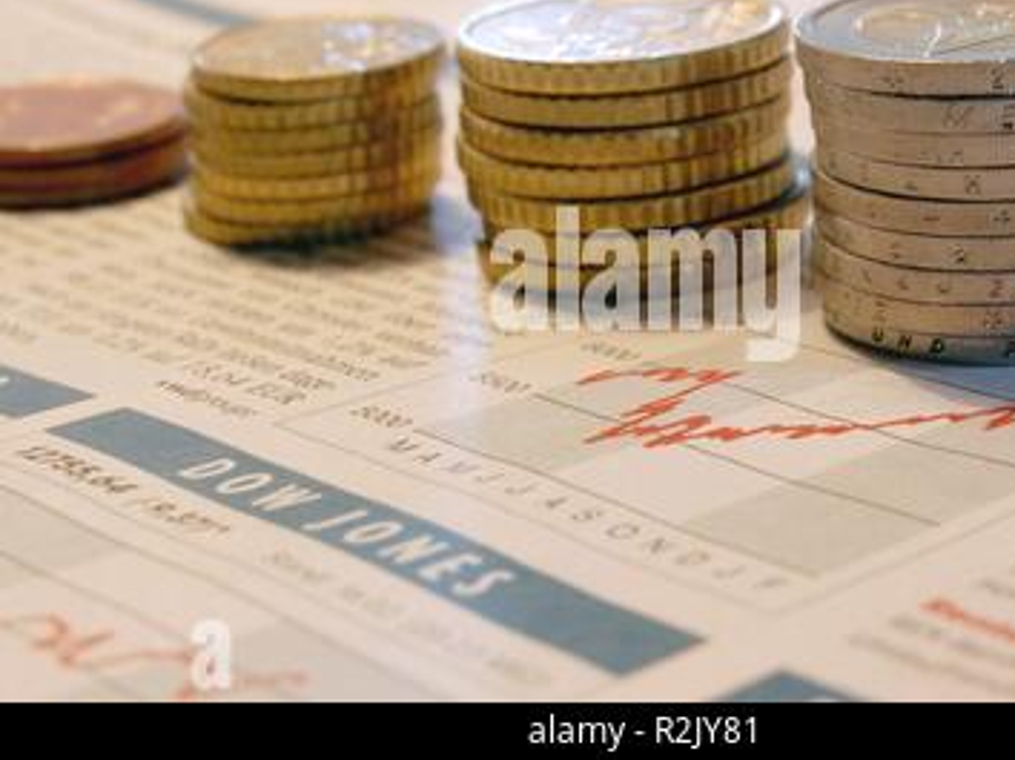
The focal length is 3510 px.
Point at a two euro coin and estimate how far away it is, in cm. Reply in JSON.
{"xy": [1010, 167], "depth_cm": 23.3}
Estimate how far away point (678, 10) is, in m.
0.270
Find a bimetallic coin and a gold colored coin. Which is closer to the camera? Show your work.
Bimetallic coin: at (1013, 107), depth: about 23.2 cm
Gold colored coin: at (643, 207), depth: about 25.5 cm
Compare the depths: 23.2 < 25.5
Answer: bimetallic coin
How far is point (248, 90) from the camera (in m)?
0.274
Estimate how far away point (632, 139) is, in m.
0.254
